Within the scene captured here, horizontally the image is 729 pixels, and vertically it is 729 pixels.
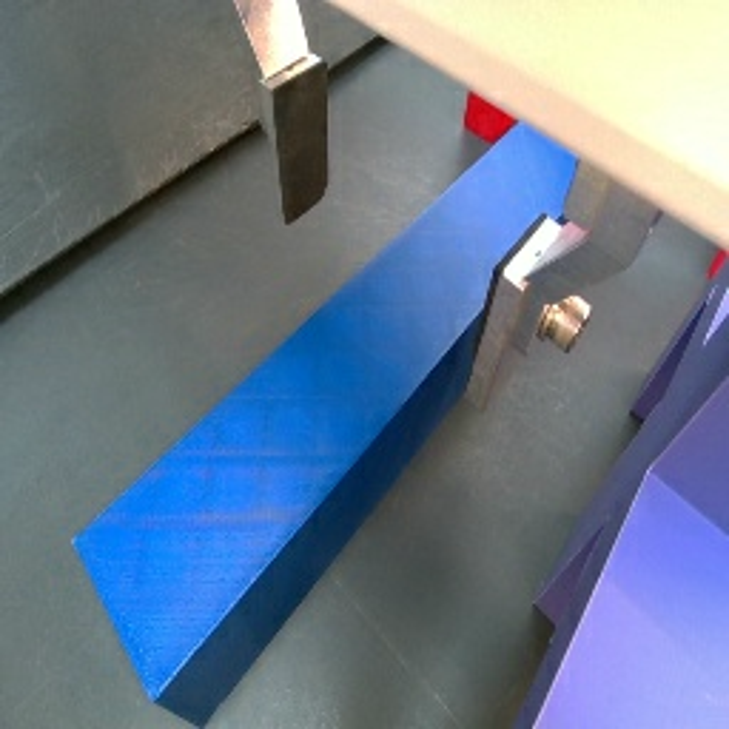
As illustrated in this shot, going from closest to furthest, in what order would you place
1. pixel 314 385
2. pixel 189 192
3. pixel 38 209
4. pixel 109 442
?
pixel 314 385
pixel 109 442
pixel 38 209
pixel 189 192

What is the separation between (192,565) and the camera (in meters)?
0.10

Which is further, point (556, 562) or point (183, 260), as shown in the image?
point (183, 260)

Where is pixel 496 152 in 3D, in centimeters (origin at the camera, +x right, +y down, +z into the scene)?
(5.8, -6.6, 18.2)

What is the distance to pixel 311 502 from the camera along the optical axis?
0.11m

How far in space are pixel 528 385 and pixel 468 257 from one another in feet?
0.16

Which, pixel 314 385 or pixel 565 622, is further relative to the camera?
pixel 314 385

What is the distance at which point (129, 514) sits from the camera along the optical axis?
0.11m

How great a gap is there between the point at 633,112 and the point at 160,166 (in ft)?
0.69

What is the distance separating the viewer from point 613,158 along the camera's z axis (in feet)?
0.20

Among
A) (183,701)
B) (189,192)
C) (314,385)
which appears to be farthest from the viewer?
(189,192)

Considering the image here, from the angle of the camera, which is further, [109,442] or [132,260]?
[132,260]

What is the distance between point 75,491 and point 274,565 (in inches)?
3.51

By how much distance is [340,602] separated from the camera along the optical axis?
13.6cm

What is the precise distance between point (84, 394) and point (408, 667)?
13.9 centimetres

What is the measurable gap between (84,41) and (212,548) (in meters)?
0.19

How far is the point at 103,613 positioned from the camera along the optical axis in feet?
0.44

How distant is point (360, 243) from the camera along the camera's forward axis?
21.1 cm

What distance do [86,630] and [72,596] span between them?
0.40 inches

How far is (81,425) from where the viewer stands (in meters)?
0.16

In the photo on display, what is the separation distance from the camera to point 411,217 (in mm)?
219

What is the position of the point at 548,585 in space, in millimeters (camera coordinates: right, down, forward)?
(56, 48, 129)

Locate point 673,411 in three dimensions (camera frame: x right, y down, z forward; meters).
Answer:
(0.066, 0.007, 0.091)
